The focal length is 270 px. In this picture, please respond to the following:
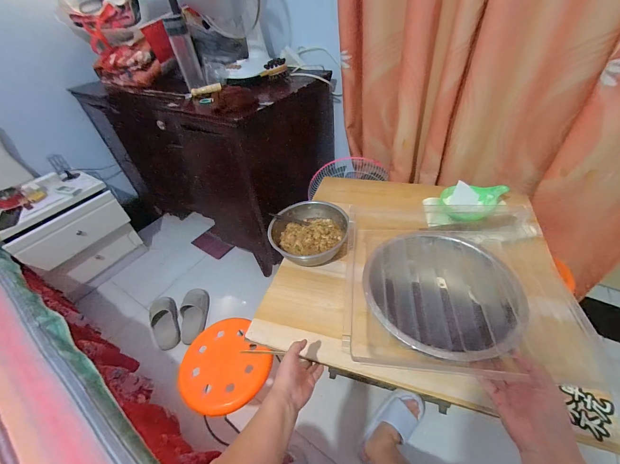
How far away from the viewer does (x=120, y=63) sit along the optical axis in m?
1.218

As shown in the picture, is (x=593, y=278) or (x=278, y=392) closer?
(x=278, y=392)

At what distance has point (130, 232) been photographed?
4.841 ft

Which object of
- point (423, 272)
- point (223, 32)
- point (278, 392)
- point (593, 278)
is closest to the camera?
point (278, 392)

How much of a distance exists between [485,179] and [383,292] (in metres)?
0.783

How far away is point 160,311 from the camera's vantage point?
1234mm

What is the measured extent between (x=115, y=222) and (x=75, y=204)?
0.187m

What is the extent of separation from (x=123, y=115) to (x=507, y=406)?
1.730 meters

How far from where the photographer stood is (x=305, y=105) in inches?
41.25

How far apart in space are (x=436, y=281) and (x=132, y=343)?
125.0cm

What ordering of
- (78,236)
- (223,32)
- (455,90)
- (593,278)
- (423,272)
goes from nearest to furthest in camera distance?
1. (423,272)
2. (455,90)
3. (593,278)
4. (223,32)
5. (78,236)

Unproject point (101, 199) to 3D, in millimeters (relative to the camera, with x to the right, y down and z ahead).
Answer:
(-1012, -158, 1290)

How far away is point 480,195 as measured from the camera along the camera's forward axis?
32.68 inches

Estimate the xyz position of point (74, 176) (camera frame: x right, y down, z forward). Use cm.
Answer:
(-119.3, -27.9, 134.2)

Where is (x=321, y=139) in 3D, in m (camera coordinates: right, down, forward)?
(0.053, -0.423, 1.212)

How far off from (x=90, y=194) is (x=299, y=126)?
1057 millimetres

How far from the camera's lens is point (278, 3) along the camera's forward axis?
44.55 inches

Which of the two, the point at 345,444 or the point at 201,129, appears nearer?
the point at 345,444

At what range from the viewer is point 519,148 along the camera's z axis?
89.3 cm

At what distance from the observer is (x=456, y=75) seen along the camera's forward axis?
822 mm

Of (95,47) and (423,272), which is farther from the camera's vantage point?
(95,47)

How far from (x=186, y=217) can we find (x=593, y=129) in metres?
1.859

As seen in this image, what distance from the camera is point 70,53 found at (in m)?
1.450
